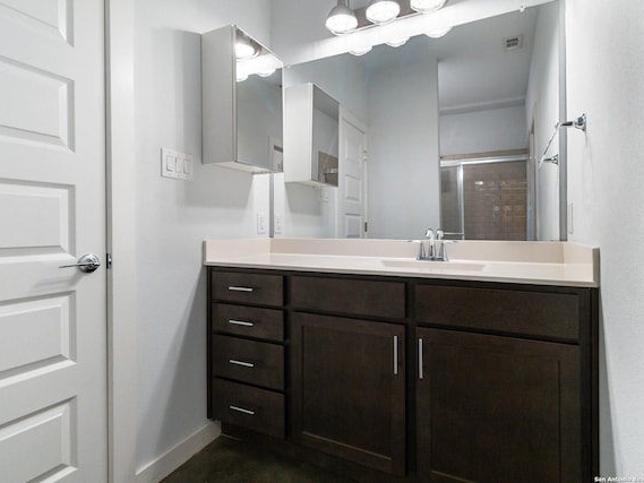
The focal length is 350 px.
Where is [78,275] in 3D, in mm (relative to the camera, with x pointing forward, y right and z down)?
(1229, -831, 116)

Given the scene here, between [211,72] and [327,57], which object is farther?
[327,57]

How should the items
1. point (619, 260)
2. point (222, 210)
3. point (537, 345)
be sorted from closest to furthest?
point (619, 260), point (537, 345), point (222, 210)

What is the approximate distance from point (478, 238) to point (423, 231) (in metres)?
0.25

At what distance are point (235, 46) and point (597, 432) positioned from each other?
6.49ft

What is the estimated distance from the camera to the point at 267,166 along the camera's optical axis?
185cm

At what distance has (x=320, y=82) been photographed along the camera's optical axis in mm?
2043

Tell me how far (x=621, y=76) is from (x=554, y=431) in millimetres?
978

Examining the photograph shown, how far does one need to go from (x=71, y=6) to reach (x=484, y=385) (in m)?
1.84

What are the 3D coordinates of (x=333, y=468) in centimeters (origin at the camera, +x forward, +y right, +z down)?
(147, 5, 94)

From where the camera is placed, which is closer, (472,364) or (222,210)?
(472,364)

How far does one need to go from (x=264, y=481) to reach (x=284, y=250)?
1.15 meters

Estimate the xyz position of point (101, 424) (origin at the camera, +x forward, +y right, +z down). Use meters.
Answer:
(1.29, -0.79, 0.66)

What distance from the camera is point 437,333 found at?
1.20m

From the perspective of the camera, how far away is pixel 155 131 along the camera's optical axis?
1.49 m

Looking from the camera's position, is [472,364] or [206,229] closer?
[472,364]

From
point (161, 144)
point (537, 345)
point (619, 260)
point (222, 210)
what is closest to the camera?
point (619, 260)

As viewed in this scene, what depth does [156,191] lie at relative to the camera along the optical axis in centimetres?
149

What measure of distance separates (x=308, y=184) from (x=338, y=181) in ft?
0.72

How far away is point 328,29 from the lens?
199 cm

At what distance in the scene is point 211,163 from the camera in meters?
1.71

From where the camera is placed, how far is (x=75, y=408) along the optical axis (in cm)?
122

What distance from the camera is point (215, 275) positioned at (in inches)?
67.0
